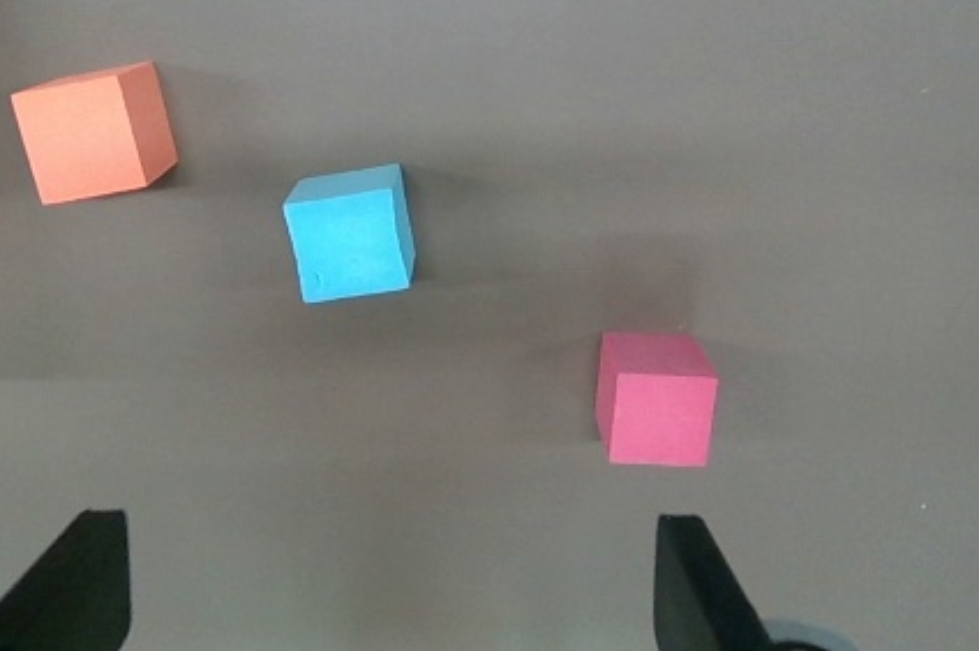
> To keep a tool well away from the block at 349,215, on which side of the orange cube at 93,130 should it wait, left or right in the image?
Left
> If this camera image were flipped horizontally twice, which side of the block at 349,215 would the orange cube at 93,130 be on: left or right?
Left
